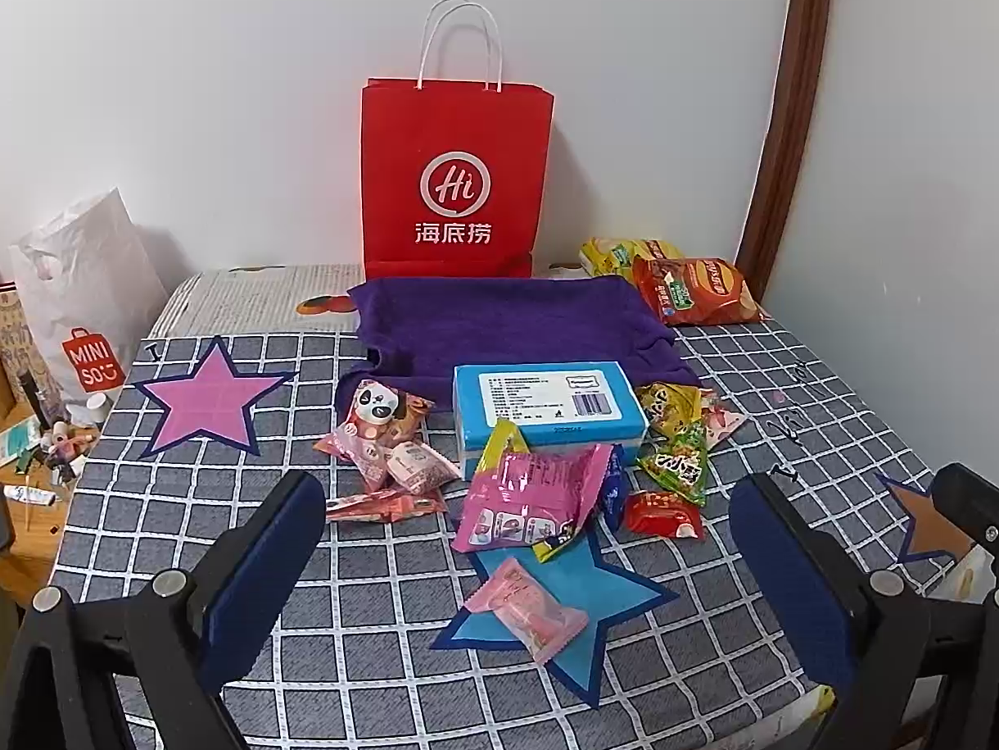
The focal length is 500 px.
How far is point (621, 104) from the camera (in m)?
0.704
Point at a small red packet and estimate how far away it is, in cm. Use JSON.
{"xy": [663, 515], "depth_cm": 36.8}
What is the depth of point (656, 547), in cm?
36.1
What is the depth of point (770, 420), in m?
0.512
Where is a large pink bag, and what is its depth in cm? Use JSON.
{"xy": [532, 495], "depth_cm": 33.8}
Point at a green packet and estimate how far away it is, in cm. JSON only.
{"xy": [675, 462], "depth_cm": 40.9}
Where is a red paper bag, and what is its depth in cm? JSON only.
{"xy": [454, 184], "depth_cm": 58.2}
